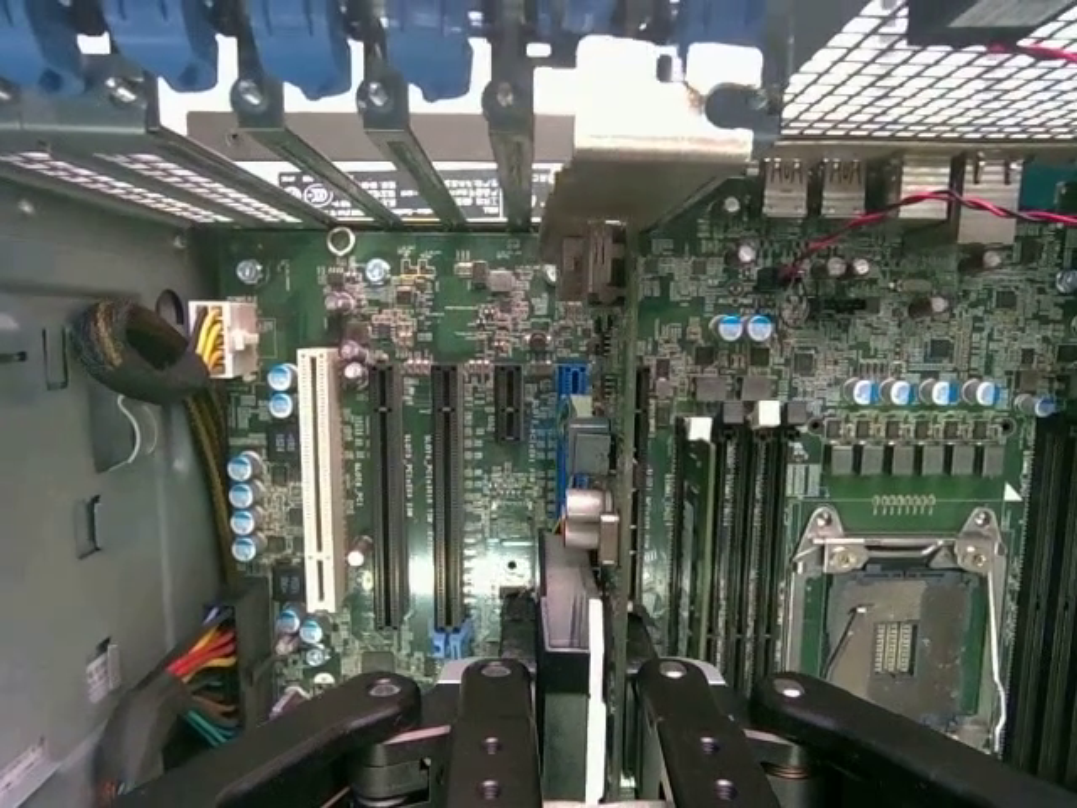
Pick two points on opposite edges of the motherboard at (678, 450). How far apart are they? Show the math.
Physical span ≈ 27.3 cm
Edge pixels: (230, 411), (1028, 482)
Span in pixels = sqrt((1028 - 230)^2 + (482 - 411)^2) = 801 px
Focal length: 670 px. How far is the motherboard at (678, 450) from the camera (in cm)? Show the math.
Distance = focal length * physical span / span in pixels = 670 * 27.3 / 801 = 22.8 cm
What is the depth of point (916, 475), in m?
0.22
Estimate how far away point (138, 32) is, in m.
0.09
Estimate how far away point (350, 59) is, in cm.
10.0
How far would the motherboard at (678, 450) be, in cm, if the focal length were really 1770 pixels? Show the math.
Distance = focal length * physical span / span in pixels = 1770 * 27.3 / 801 = 60.3 cm
